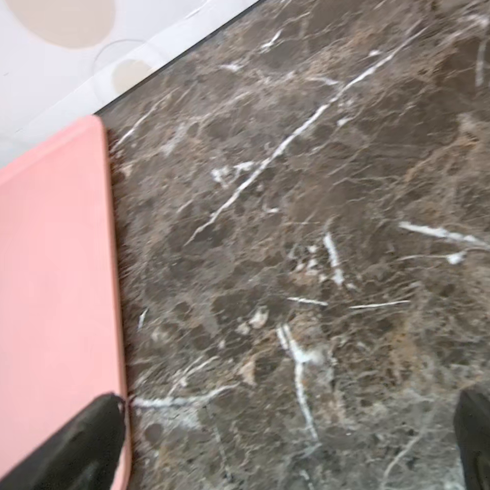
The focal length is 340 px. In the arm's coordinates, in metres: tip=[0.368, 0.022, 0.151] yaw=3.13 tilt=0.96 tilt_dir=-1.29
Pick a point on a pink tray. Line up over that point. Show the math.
Pink tray: at (12, 356)
Where the gripper would land: (372, 395)
Gap right in the picture ~ -0.330 m
Gap up in the picture ~ 0.031 m
Picture right, in the arm's axes = (cos(yaw), sin(yaw)) = (cos(3.13), sin(3.13)) = (-1.000, 0.012)
Picture up, in the arm's axes = (-sin(yaw), cos(yaw)) = (-0.012, -1.000)
Move = gap right * picture right + gap up * picture up = -0.330 * (-1.000, 0.012) + 0.031 * (-0.012, -1.000) = (0.330, -0.035) m
Goal = tip + move = (0.368, 0.022) + (0.330, -0.035) = (0.698, -0.013) m
Length of the move = sqrt(0.330**2 + (-0.035)**2) = 0.332 m
Lined up before moving (within 0.02 m)? 0.332 >= 0.02, so no
